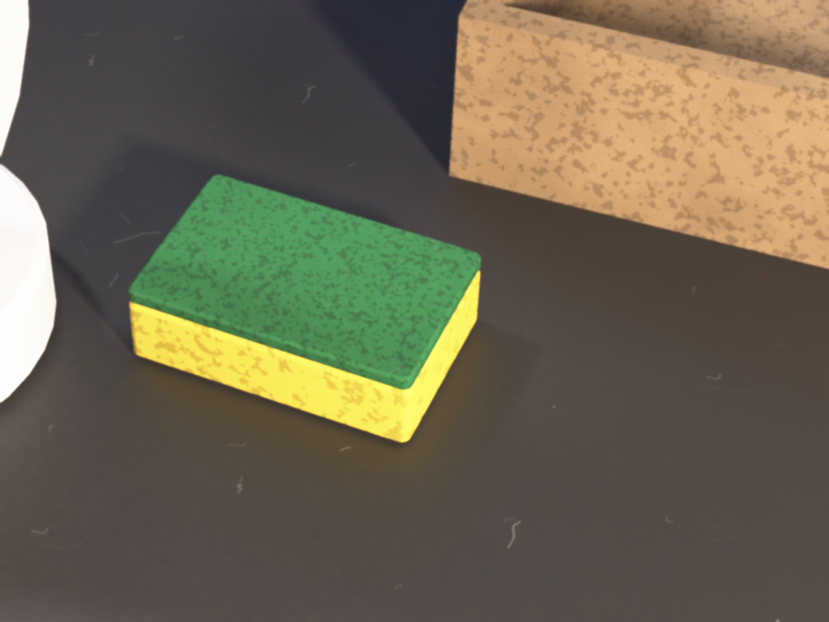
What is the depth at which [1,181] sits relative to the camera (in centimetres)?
68.6

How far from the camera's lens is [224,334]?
0.650m

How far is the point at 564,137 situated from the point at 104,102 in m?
0.188

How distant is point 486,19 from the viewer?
0.696m

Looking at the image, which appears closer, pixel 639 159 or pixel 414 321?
pixel 414 321

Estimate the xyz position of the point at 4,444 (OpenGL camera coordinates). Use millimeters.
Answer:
(-135, -44, -646)

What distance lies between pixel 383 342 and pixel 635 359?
0.321 feet

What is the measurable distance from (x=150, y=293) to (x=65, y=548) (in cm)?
9.1

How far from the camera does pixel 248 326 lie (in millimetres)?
643

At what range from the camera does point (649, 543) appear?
62.5cm

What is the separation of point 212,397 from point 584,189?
16.7cm

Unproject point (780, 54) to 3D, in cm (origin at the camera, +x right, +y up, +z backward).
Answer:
(15.1, 10.6, -80.7)

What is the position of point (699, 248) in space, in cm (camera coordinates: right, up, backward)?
(10.6, 2.3, -72.5)

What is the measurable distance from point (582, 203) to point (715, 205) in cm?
5.1

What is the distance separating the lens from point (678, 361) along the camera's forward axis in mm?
683

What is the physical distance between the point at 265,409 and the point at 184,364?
33 millimetres

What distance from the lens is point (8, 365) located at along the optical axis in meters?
0.649

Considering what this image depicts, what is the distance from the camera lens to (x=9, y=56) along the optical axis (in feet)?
2.043

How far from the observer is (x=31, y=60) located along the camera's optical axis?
31.19 inches

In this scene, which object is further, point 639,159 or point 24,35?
point 639,159
